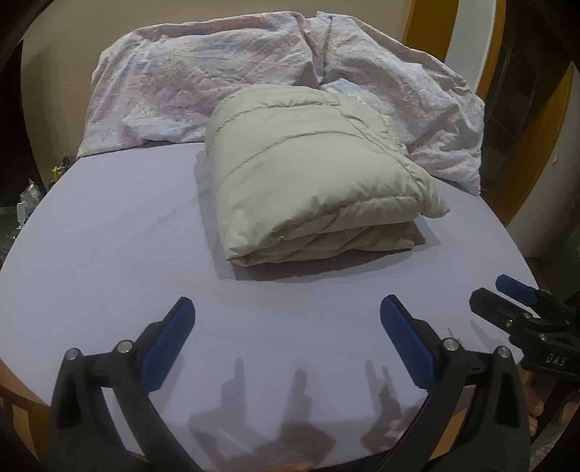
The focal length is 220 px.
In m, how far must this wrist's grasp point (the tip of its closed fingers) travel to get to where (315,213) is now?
0.077

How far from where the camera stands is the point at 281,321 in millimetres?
196

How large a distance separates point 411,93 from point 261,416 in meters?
0.629

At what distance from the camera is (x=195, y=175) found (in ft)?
1.072

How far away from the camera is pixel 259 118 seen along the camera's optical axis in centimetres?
24.2

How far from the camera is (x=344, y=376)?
0.166m

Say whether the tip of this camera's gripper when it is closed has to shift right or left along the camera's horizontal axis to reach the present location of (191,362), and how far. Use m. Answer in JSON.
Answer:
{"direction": "left", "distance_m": 0.081}

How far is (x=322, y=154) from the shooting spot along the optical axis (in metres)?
0.201

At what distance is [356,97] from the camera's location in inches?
16.14

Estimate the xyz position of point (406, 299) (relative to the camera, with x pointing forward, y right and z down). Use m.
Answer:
(0.234, 0.140, 0.074)

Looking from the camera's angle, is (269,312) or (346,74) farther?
(346,74)

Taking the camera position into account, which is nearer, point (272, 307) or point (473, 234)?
point (272, 307)

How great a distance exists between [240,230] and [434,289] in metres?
0.258

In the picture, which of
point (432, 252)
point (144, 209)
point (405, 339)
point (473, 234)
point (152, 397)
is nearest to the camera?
point (405, 339)

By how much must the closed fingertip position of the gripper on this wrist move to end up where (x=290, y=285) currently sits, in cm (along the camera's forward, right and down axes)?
(9.4, 0.1, 1.5)

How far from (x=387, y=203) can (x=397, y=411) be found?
20.5 cm

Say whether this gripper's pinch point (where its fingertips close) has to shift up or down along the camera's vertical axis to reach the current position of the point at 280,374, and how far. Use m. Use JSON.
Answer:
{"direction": "down", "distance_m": 0.080}

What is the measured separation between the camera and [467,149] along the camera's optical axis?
1.627ft

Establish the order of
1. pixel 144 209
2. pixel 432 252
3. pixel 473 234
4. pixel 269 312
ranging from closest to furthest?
pixel 269 312
pixel 144 209
pixel 432 252
pixel 473 234

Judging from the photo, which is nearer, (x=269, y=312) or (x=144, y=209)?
(x=269, y=312)

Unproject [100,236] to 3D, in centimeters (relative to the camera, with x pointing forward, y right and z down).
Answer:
(21.3, -24.5, -0.1)

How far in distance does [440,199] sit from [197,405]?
0.367 meters

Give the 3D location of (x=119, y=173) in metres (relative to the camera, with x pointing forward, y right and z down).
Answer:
(0.305, -0.306, -0.115)

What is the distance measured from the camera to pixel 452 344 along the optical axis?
0.062 meters

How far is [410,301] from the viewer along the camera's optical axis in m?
0.232

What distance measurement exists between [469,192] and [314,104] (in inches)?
24.04

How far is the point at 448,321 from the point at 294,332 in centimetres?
20.2
